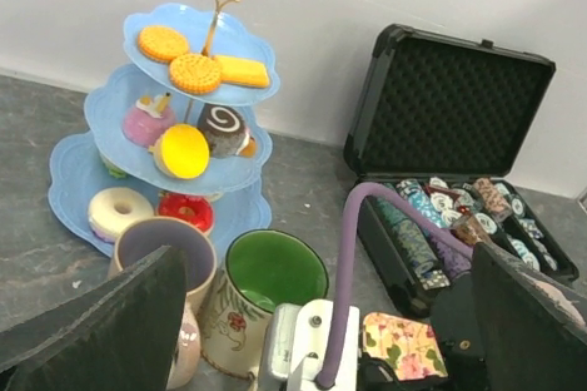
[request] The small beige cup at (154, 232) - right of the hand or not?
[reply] No
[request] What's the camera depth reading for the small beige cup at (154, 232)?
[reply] I'd say 0.477 meters.
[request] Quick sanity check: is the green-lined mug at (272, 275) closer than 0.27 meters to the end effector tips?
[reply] No
